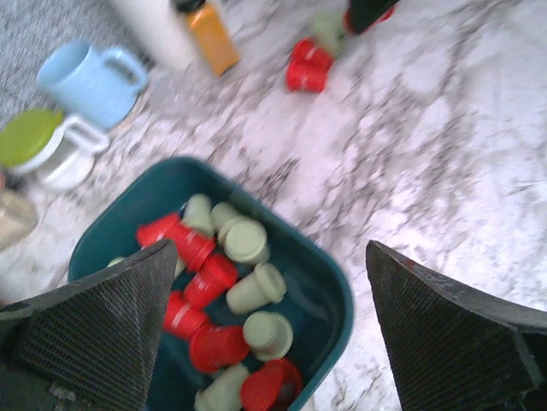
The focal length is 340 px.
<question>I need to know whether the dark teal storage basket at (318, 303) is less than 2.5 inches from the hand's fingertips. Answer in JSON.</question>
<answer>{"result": false}</answer>
